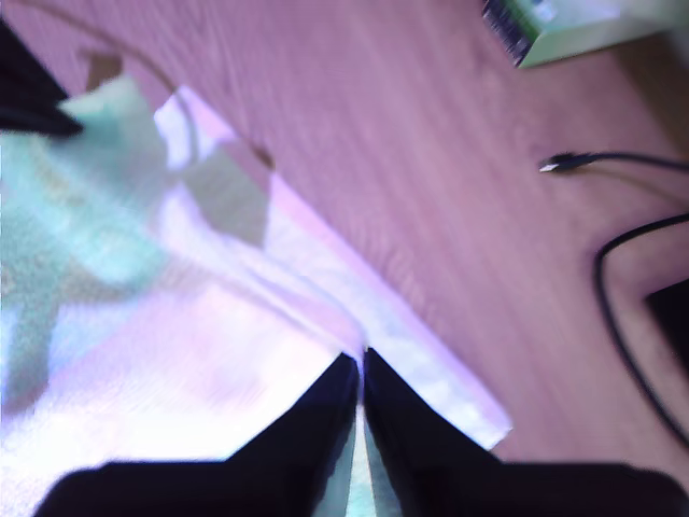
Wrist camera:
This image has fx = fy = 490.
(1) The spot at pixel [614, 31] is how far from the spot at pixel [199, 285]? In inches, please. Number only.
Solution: 12.0
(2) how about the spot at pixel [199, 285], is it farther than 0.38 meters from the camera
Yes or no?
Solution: no
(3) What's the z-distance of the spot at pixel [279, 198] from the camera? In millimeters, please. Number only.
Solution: 242
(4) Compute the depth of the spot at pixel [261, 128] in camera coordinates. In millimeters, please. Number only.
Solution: 256
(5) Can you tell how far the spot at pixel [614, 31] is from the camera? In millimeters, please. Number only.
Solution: 319
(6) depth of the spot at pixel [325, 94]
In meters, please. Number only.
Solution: 0.274
